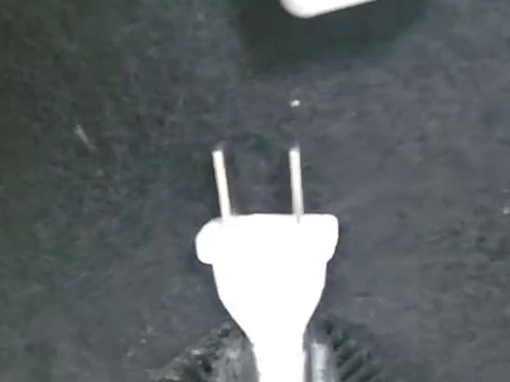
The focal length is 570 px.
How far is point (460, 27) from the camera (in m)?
0.100
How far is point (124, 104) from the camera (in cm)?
10.0
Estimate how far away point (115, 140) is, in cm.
10.2
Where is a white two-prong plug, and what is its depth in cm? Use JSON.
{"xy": [268, 259], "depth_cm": 10.4}
